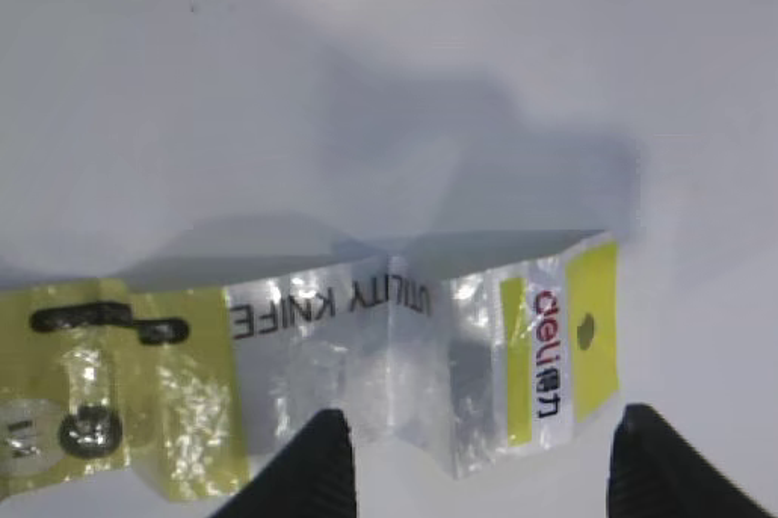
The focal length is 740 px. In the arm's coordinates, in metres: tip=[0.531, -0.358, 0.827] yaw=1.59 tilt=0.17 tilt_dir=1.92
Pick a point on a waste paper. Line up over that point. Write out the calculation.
Waste paper: pixel (333, 370)
Spot straight below the gripper: (464, 383)
Gap right in the image ≈ -0.024 m
Gap up in the image ≈ -0.002 m
Image right, in the arm's axes = (cos(yaw), sin(yaw)) = (cos(1.59), sin(1.59)) = (-0.019, 1.000)
Image up, in the arm's axes = (-sin(yaw), cos(yaw)) = (-1.000, -0.019)
Move = gap right × image right + gap up × image up = -0.024 × (-0.019, 1.000) + (-0.002) × (-1.000, -0.019) = (0.002, -0.024) m
New position = tip + move = (0.531, -0.358) + (0.002, -0.024) = (0.533, -0.382) m
Length of the move = √(0.002² + (-0.024)²) = 0.024 m
Lined up before moving (within 0.02 m)? 0.024 ≥ 0.02, so no
